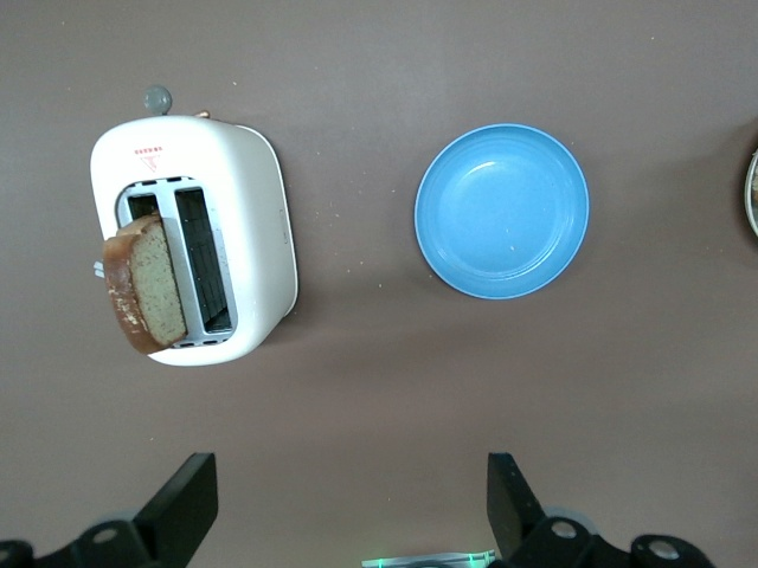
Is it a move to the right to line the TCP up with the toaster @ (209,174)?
no

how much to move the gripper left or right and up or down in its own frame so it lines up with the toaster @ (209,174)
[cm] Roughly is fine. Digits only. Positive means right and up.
-14, 14

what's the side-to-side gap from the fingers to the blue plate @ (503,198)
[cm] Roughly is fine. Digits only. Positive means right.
15

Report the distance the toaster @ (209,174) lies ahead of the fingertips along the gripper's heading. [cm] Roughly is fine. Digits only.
23

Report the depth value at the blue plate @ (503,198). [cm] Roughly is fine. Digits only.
54

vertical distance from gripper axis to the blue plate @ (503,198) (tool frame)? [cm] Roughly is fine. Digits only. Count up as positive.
14

